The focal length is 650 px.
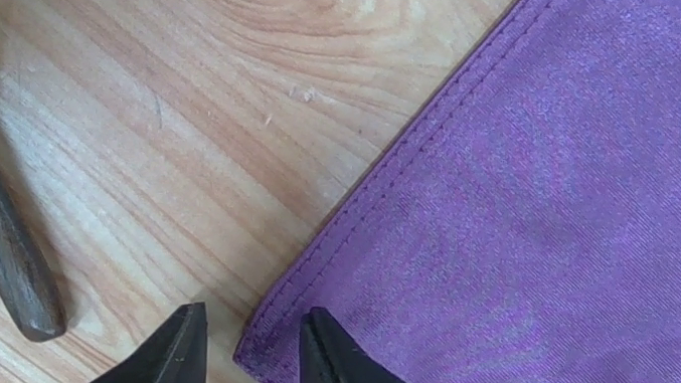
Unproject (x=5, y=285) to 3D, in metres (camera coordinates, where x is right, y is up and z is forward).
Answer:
(-0.072, -0.020, 0.130)

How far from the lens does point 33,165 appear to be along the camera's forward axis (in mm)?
137

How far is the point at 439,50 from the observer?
150 millimetres

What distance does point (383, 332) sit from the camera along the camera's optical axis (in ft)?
0.511

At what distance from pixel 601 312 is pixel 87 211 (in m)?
0.125

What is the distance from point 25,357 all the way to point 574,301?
0.132 m

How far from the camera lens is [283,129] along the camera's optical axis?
0.146 m

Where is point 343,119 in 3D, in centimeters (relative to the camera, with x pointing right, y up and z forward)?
(0.0, 1.6, 14.8)

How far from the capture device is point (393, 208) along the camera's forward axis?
0.152 meters

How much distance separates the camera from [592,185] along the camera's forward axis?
160 mm

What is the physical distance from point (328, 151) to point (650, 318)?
0.090m

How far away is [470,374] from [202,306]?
68 mm

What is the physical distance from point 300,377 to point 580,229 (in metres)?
0.075

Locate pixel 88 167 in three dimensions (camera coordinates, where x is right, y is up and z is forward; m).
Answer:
(-0.056, 0.006, 0.139)

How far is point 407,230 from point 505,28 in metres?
0.049

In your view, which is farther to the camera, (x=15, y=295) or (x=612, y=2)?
(x=612, y=2)

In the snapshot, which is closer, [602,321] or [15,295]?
[15,295]

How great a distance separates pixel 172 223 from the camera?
144 mm

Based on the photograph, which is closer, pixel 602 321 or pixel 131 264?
pixel 131 264

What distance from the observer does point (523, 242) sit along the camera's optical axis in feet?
0.522

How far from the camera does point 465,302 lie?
0.159 meters
